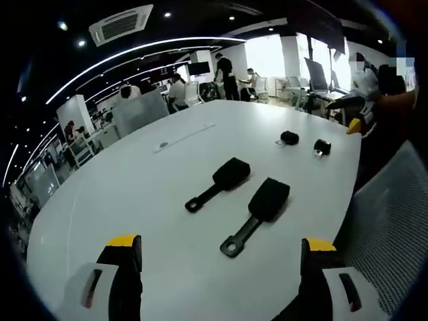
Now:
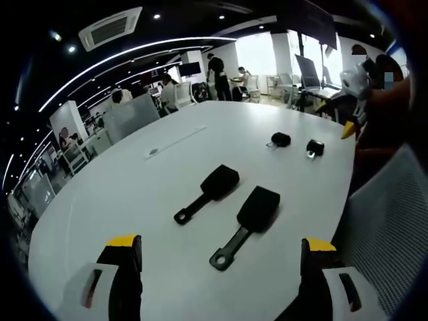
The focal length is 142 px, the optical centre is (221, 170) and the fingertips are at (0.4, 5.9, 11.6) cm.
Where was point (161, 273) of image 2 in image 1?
[169, 261]
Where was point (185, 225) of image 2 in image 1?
[196, 213]
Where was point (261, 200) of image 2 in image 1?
[271, 191]
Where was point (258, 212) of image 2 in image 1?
[268, 202]
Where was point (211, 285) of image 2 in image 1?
[219, 274]
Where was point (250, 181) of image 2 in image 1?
[260, 174]
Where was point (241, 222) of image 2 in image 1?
[252, 211]
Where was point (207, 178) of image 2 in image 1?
[219, 170]
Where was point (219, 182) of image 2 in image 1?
[231, 174]
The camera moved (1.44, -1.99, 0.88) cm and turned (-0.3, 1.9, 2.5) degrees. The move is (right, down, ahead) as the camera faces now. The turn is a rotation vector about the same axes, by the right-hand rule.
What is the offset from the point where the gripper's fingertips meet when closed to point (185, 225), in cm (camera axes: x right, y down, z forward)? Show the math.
Match in image 1: (196, 213)
Lens distortion: too large to triangulate
Depth ~ 24.9 cm
Right of the camera ~ -6.8 cm
Down from the camera ~ 10.5 cm
From the fingertips = (right, down, depth) - fingertips = (-6.8, 10.5, 24.9) - (0.4, 5.9, 11.6) = (-7.2, 4.6, 13.3) cm
Between the fingers? no
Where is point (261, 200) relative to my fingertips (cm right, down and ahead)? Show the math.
Match in image 1: (271, 191)
Lens distortion: too large to triangulate
Depth ~ 22.6 cm
Right of the camera ~ 6.6 cm
Down from the camera ~ 5.1 cm
From the fingertips = (right, down, depth) - fingertips = (6.6, 5.1, 22.6) - (0.4, 5.9, 11.6) = (6.2, -0.8, 11.0) cm
Between the fingers? no
